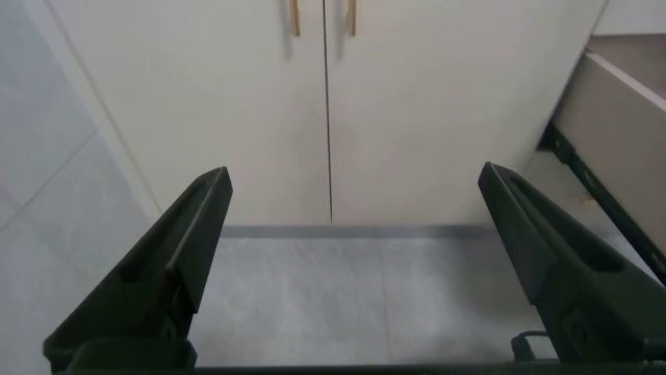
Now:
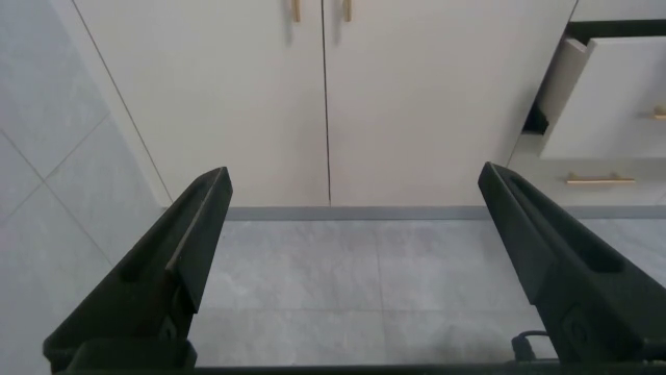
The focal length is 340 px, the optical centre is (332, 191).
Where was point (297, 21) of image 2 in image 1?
[296, 35]
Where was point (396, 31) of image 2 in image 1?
[405, 45]
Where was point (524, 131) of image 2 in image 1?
[539, 149]
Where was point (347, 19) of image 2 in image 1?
[351, 33]
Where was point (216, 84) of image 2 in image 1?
[211, 101]
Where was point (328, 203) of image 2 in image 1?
[329, 221]
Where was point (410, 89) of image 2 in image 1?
[418, 105]
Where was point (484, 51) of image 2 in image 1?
[499, 66]
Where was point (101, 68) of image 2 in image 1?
[86, 83]
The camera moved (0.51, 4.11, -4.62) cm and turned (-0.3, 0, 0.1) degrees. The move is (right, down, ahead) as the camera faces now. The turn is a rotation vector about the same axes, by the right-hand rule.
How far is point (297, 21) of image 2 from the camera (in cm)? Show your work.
Same point in image 1: (296, 35)
Lens distortion: small
Without the rotation = (296, 35) rotated by (0.3, 0, -0.1) degrees = (296, 33)
Parallax in y = 33 - 21 = 12 px
Pixels from centre = 33 - 191 = -158 px
Depth = (focal length * move down - pixels from centre * move ahead) / parallax = (340 * 4.11 - (-158) * (-4.62)) / 12 = (1397.4 - 729.96) / 12 = 667.44 / 12 = 55.6 cm
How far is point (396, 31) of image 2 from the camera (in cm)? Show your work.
Same point in image 1: (405, 45)
Lens distortion: small
Without the rotation = (405, 45) rotated by (0.3, 0, -0.1) degrees = (405, 43)
Parallax in y = 43 - 31 = 12 px
Pixels from centre = 43 - 191 = -148 px
Depth = (focal length * move down - pixels from centre * move ahead) / parallax = (340 * 4.11 - (-148) * (-4.62)) / 12 = (1397.4 - 683.76) / 12 = 713.64 / 12 = 59.5 cm
